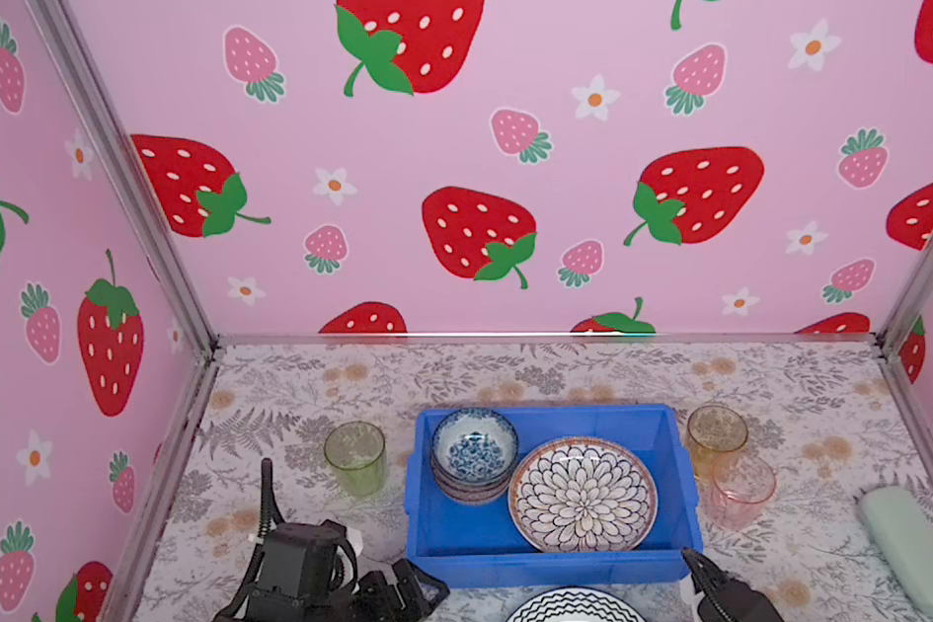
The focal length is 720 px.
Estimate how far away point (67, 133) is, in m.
0.915
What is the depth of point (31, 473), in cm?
83.2
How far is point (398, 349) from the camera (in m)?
1.237
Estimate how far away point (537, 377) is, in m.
1.190
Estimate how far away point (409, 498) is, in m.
0.934
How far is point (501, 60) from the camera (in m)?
0.921
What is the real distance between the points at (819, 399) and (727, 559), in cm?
35.0
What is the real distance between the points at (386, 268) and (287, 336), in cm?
23.9
